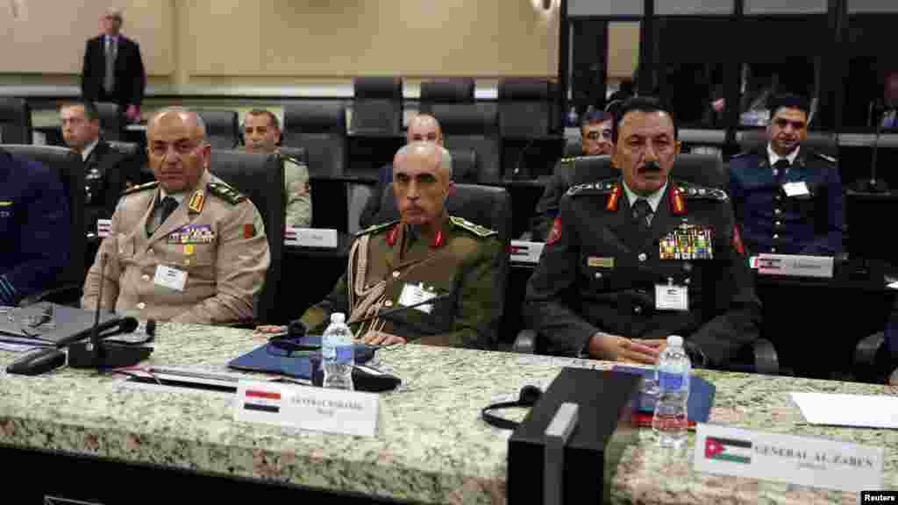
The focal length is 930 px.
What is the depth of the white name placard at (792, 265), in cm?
308.8
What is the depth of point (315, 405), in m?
1.319
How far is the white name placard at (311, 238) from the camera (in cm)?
357.2
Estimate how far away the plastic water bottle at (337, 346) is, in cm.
154.5
